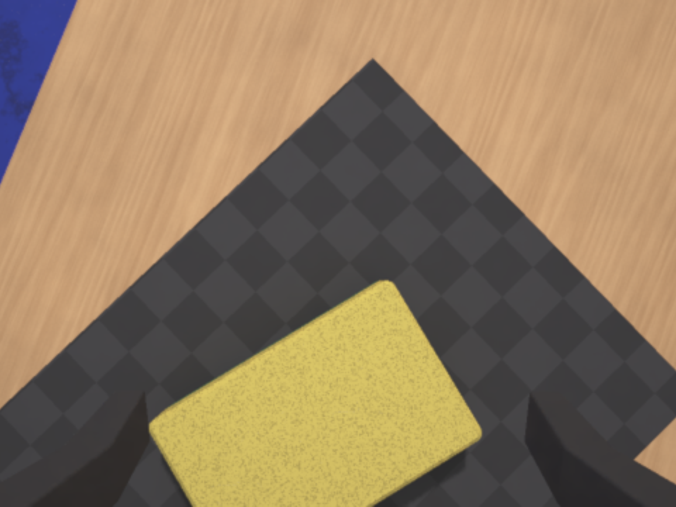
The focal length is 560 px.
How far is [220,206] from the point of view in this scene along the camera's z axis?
0.827 feet

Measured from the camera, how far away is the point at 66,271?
0.816 feet

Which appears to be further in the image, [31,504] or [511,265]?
[511,265]

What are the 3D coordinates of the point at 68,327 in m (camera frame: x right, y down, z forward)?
(-0.121, 0.033, 0.248)

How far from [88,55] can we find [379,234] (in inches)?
6.16

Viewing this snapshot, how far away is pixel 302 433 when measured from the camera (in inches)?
8.74

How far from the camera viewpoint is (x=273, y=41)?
25.7cm

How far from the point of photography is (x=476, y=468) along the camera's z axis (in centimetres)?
25.2

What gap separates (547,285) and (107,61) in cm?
22.5

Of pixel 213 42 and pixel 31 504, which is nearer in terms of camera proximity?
pixel 31 504

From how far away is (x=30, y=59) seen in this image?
86.9 cm

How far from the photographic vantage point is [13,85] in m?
0.866

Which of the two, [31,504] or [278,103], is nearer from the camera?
[31,504]

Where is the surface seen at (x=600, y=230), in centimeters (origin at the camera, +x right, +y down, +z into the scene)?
(12.0, -1.1, 25.9)

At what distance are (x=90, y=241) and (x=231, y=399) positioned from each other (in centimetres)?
9.8

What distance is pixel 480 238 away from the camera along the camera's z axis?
0.256 meters

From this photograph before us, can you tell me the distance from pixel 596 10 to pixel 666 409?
7.32 inches
